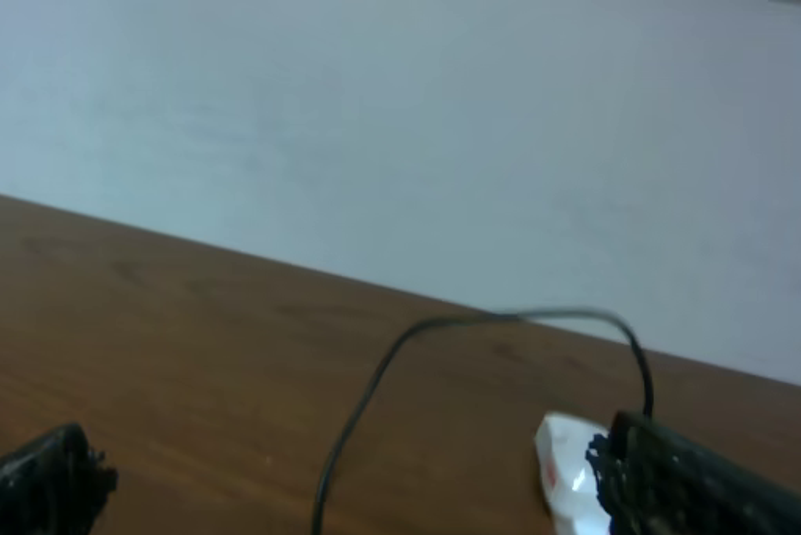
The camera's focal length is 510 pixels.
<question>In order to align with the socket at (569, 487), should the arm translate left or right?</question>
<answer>From the hand's current position, the socket at (569, 487) is to the right.</answer>
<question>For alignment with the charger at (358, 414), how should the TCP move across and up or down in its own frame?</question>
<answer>The sideways and vertical offset from the gripper's axis to the charger at (358, 414) is 15 mm to the right and 195 mm down.</answer>
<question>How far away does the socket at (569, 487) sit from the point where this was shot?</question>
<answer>The estimated depth of the socket at (569, 487) from the camera is 314 mm.</answer>
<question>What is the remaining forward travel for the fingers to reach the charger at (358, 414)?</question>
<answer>Ignoring sideways offset, the charger at (358, 414) is ahead of the fingertips along the gripper's axis by 253 mm.</answer>
